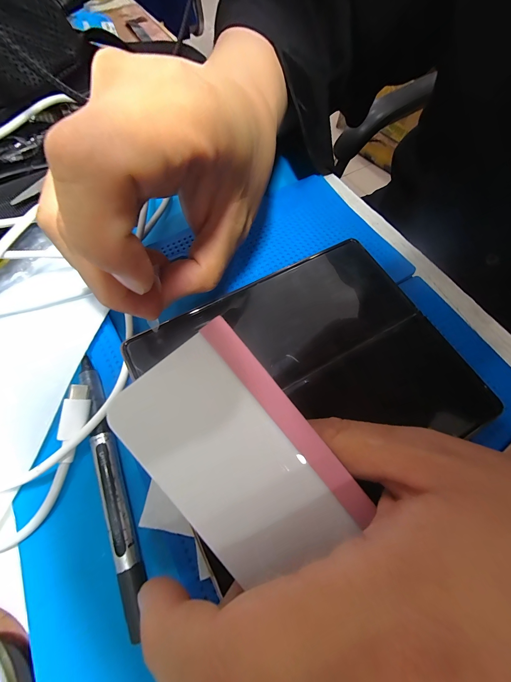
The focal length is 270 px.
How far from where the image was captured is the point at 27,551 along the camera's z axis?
0.372 feet

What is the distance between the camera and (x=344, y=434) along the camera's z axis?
0.099 m

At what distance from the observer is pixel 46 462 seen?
11.5 cm

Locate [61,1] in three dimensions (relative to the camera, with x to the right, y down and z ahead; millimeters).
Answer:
(-154, -269, 212)

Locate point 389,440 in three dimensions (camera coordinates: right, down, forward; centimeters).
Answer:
(4.7, 3.5, 9.3)

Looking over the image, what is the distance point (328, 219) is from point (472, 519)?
0.183 m

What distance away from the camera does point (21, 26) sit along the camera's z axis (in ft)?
0.645

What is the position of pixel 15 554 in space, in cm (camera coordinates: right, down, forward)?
(-10.1, 9.0, 11.2)

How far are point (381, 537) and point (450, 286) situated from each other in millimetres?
176

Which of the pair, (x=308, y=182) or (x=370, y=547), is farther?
(x=308, y=182)

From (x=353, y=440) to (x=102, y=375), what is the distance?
0.126 m

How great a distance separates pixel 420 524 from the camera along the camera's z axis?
0.068 metres

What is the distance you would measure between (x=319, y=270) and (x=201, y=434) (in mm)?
117

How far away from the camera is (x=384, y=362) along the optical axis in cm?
15.9

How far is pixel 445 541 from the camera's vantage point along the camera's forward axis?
64 mm

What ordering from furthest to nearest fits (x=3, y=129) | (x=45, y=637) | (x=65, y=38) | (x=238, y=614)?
(x=65, y=38) > (x=3, y=129) > (x=45, y=637) > (x=238, y=614)

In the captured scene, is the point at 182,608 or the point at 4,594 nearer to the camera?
the point at 182,608

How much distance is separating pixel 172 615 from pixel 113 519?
55mm

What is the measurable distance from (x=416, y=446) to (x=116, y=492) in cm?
12.2

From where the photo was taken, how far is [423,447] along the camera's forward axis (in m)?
0.088

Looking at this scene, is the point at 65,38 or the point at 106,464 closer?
the point at 106,464

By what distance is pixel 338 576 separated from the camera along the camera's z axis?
0.062m

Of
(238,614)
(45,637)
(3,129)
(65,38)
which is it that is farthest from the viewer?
(65,38)
